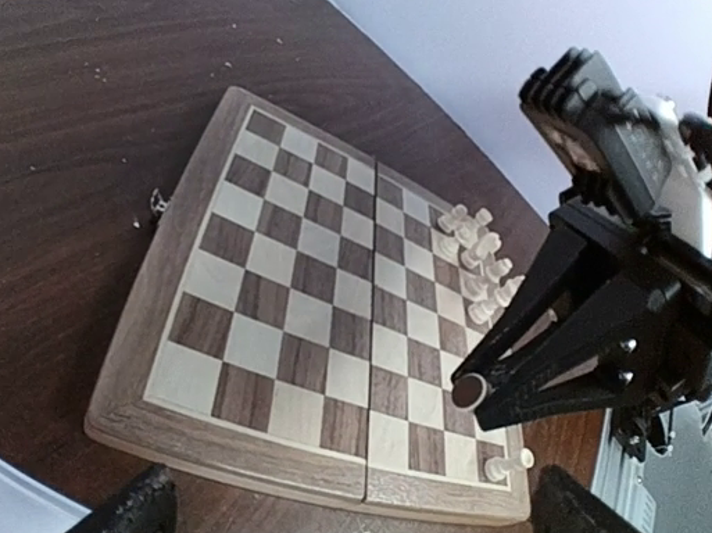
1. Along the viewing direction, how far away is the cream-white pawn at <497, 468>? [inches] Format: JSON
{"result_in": 10.8}
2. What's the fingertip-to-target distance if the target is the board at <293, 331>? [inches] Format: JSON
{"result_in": 6.8}
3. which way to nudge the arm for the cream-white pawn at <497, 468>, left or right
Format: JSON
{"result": "right"}
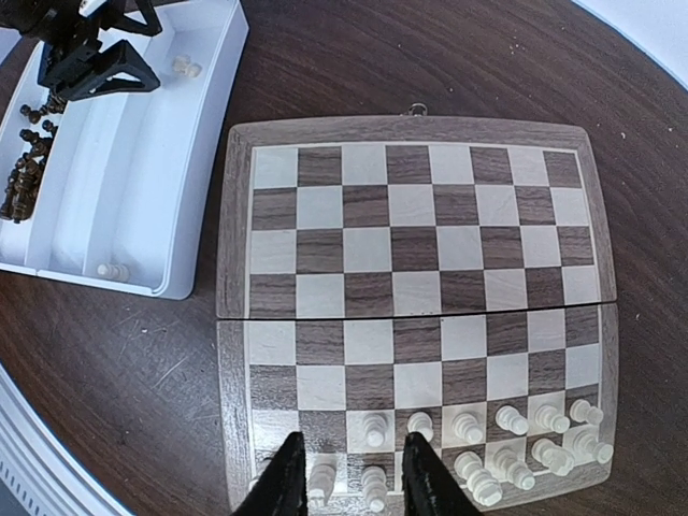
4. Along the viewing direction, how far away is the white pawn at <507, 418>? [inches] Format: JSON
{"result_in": 7.9}
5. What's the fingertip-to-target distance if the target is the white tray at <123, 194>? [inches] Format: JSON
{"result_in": 11.2}
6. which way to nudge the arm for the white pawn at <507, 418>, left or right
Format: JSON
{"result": "right"}
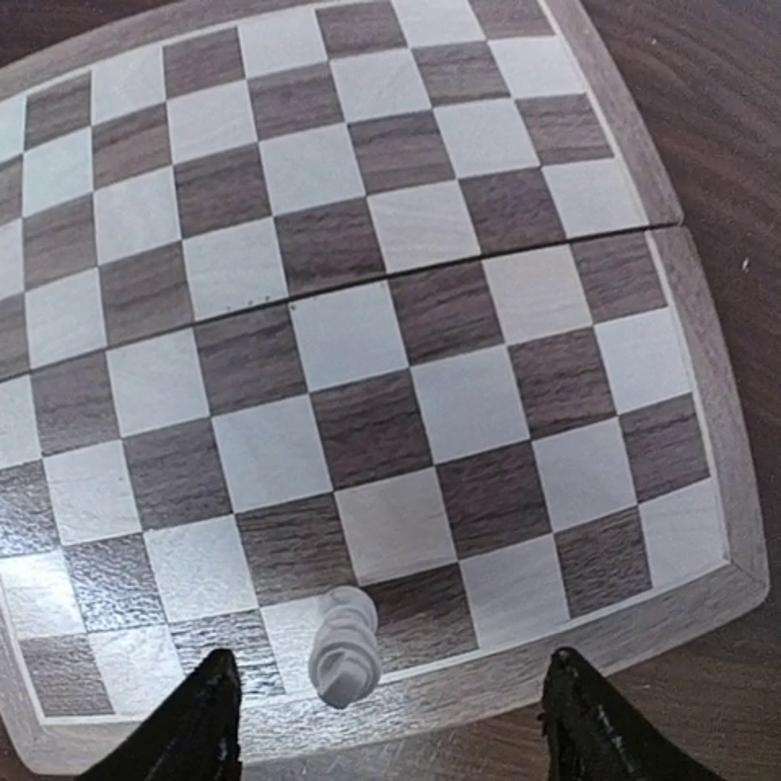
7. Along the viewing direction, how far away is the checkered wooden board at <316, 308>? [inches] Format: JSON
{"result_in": 6.5}
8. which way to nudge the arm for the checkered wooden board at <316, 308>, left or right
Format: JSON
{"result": "left"}
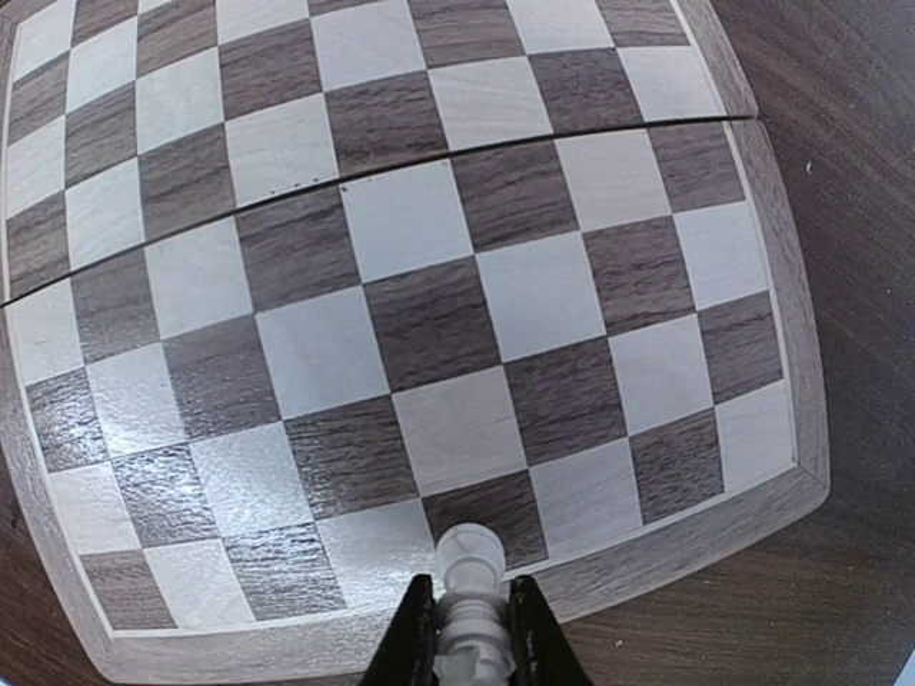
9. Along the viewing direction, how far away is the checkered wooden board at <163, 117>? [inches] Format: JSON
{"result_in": 4.7}
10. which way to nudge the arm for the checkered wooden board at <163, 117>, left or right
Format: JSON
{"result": "left"}
